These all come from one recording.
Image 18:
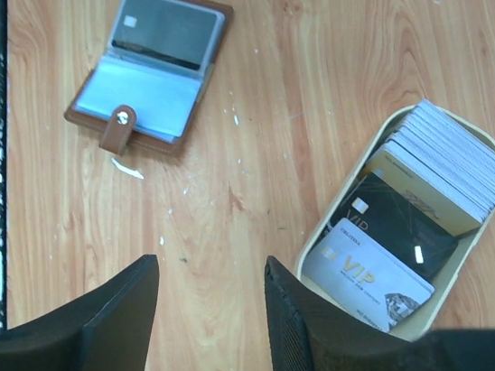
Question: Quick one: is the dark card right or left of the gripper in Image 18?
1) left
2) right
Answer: 2)

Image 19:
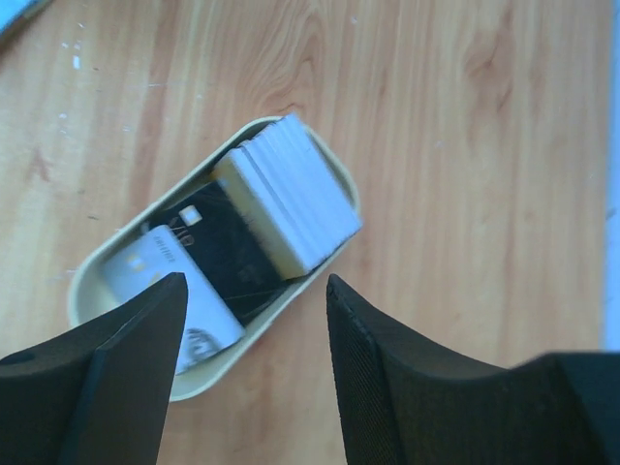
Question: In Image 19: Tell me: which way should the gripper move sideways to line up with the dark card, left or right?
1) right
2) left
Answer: 2)

